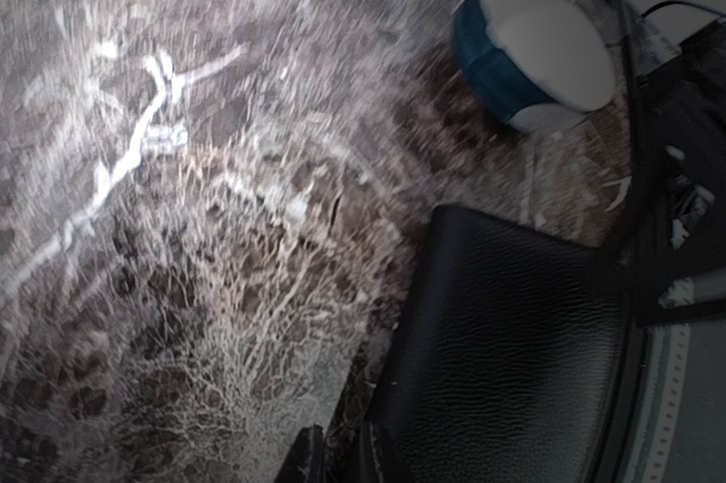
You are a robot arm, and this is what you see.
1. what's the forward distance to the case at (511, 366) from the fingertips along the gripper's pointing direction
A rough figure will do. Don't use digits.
Sixty-seven millimetres
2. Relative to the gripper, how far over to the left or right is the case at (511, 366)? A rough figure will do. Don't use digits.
Right by eighty millimetres
